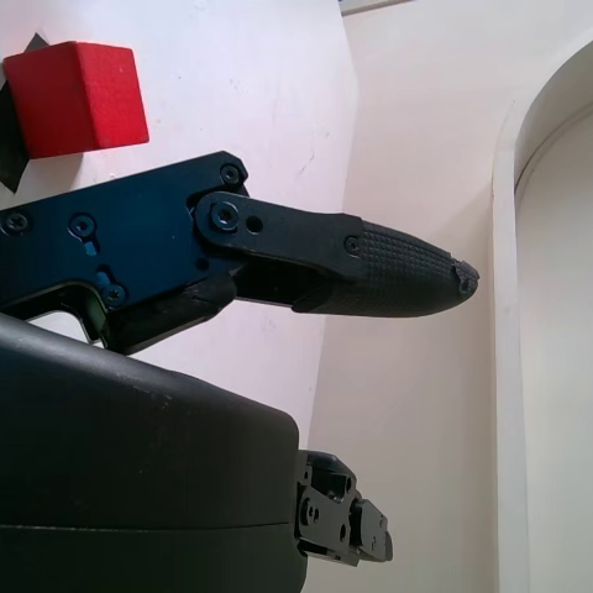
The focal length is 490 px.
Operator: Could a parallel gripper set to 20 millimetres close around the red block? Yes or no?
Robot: No
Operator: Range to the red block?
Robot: Roughly 218 millimetres from the viewpoint.
